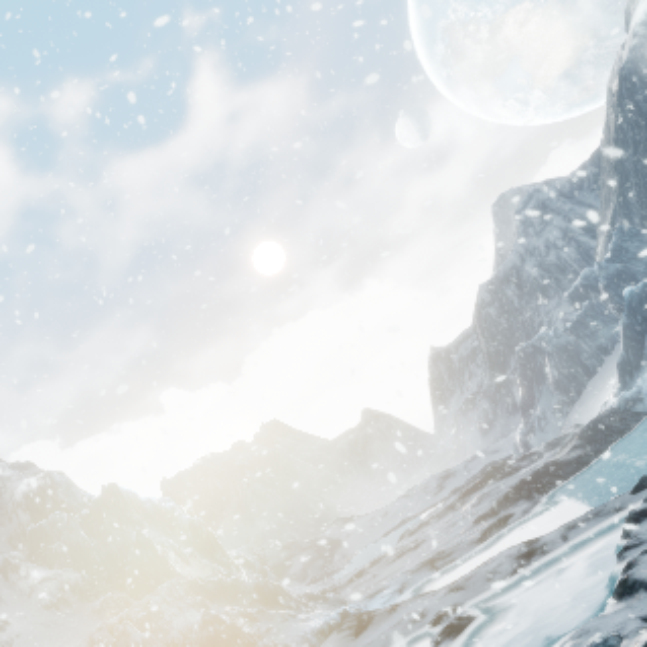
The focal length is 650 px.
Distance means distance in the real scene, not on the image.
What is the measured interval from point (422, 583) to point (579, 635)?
1506cm

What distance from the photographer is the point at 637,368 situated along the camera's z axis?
39466 mm

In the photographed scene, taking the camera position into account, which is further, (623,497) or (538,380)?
(538,380)

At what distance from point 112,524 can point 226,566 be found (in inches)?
335

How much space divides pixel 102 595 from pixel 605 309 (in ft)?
141

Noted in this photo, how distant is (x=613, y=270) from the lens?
56571 millimetres

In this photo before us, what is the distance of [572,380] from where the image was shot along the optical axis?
5070 centimetres

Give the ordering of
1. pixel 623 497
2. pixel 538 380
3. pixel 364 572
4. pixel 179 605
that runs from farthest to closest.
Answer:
pixel 538 380
pixel 364 572
pixel 179 605
pixel 623 497

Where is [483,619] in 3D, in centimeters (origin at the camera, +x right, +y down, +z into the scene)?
(358, 676, 1433)

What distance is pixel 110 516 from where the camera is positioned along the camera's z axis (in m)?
42.1

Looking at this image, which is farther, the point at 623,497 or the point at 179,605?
the point at 179,605

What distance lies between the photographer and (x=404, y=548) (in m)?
35.3

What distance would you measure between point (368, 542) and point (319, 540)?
782 cm

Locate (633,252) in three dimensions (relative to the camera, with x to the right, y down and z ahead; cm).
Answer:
(2377, -460, 5763)

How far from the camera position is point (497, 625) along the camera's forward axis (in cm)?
1379

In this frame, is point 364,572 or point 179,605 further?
point 364,572

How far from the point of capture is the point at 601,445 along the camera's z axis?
31.7 metres

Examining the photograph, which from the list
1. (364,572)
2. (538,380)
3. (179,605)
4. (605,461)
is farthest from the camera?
(538,380)

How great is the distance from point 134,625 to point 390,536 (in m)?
43.8

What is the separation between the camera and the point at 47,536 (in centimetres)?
4020

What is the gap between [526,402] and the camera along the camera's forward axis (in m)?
53.9

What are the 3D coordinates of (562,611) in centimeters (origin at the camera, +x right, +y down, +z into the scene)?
(467, 576, 1277)

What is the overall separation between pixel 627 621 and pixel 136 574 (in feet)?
112
